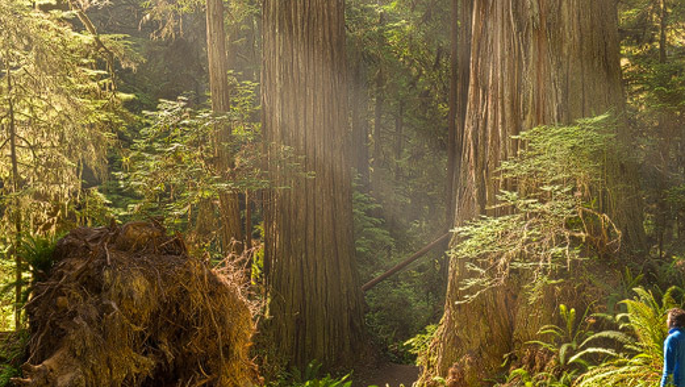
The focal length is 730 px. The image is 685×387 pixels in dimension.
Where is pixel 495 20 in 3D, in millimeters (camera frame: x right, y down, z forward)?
(1292, -1464, 6168)

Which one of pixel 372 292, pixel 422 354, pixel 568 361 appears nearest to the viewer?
pixel 568 361

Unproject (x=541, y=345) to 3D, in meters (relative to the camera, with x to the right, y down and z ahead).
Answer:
(1.51, 1.15, 5.54)

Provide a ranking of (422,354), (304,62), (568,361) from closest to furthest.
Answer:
(568,361) → (422,354) → (304,62)

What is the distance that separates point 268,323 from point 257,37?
8.24m

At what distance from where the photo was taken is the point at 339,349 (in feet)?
30.6

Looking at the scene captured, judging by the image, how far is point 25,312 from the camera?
521 cm

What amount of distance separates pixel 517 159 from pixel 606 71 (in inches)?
40.9

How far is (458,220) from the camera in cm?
646

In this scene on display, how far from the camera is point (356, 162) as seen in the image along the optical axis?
1777 centimetres

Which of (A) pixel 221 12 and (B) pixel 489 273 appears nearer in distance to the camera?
(B) pixel 489 273

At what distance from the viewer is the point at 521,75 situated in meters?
5.97

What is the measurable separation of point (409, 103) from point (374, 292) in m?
6.63

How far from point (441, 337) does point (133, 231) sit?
8.87 ft

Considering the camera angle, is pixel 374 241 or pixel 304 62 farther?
pixel 374 241

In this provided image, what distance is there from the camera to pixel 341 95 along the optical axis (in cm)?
948

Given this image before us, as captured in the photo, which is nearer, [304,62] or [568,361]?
[568,361]

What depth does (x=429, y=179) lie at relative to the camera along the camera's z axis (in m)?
19.1

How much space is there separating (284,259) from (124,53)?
3.71m

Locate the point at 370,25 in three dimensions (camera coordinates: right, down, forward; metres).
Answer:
(0.55, -3.31, 14.35)

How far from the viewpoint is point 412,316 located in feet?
36.6

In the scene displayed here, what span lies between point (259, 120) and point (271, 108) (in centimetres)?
123

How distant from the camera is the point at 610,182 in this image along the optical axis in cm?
566
